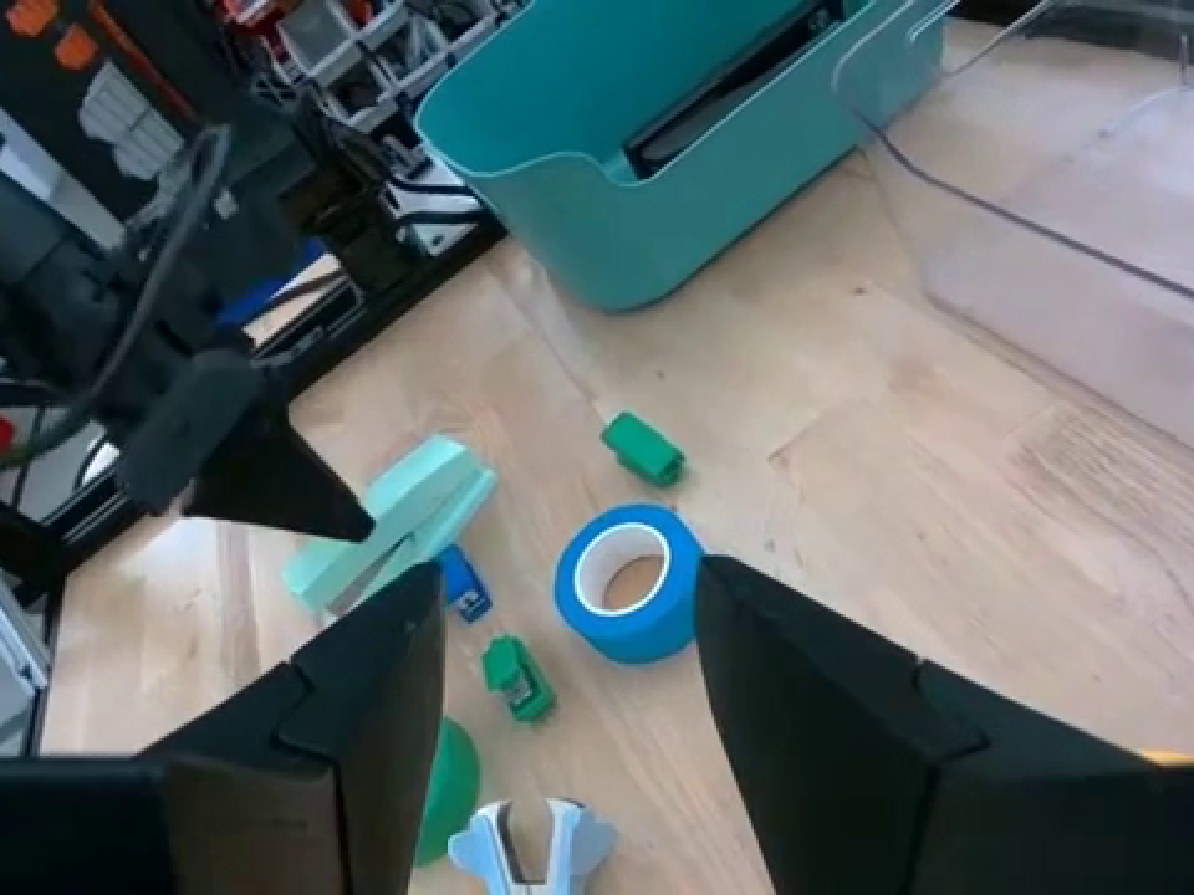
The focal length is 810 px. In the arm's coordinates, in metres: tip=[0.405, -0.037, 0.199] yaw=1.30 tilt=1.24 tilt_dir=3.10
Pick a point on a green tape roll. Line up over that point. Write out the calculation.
Green tape roll: at (456, 769)
Spot straight below the gripper: below the picture
Gap right in the picture ≈ -0.146 m
Gap up in the picture ≈ 0.080 m
Picture right, in the arm's axes = (cos(yaw), sin(yaw)) = (cos(1.30), sin(1.30)) = (0.267, 0.964)
Picture up, in the arm's axes = (-sin(yaw), cos(yaw)) = (-0.964, 0.267)
Move = gap right · picture right + gap up · picture up = -0.146 · (0.267, 0.964) + 0.080 · (-0.964, 0.267) = (-0.116, -0.119) m
Target = tip + move = (0.405, -0.037) + (-0.116, -0.119) = (0.289, -0.156) m
Distance to move = √((-0.116)² + (-0.119)²) = 0.166 m
Already lined up (within 0.02 m)? 0.166 ≥ 0.02, so no
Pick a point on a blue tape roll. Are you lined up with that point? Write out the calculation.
Blue tape roll: at (640, 632)
Spot straight below the gripper: below the picture
Gap right in the picture ≈ -0.056 m
Gap up in the picture ≈ 0.110 m
Picture right, in the arm's axes = (cos(yaw), sin(yaw)) = (cos(1.30), sin(1.30)) = (0.267, 0.964)
Picture up, in the arm's axes = (-sin(yaw), cos(yaw)) = (-0.964, 0.267)
Move = gap right · picture right + gap up · picture up = -0.056 · (0.267, 0.964) + 0.110 · (-0.964, 0.267) = (-0.121, -0.025) m
Target = tip + move = (0.405, -0.037) + (-0.121, -0.025) = (0.284, -0.062) m
Distance to move = √((-0.121)² + (-0.025)²) = 0.124 m
Lined up (within 0.02 m)? 0.124 ≥ 0.02, so no
